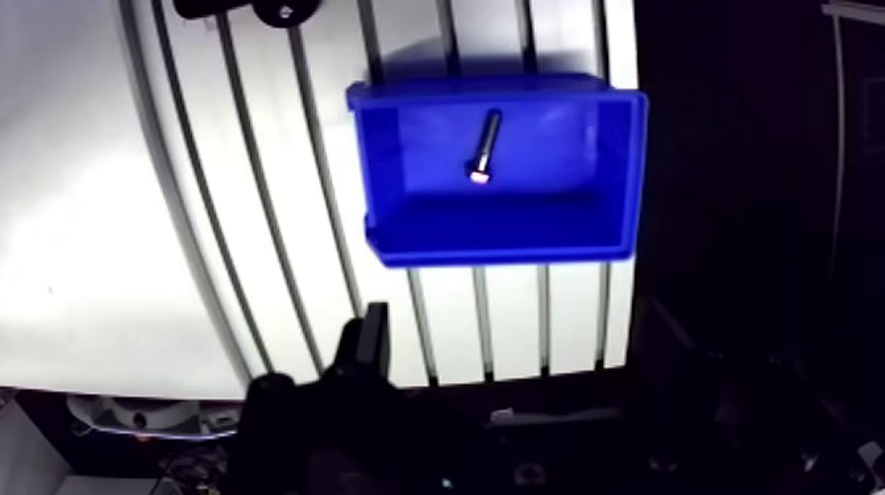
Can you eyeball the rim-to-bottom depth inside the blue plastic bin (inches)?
2.8

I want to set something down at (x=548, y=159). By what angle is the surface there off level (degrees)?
1

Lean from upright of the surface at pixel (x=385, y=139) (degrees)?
28

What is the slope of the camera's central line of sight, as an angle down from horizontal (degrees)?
63

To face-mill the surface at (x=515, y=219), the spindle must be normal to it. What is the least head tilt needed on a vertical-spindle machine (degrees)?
84

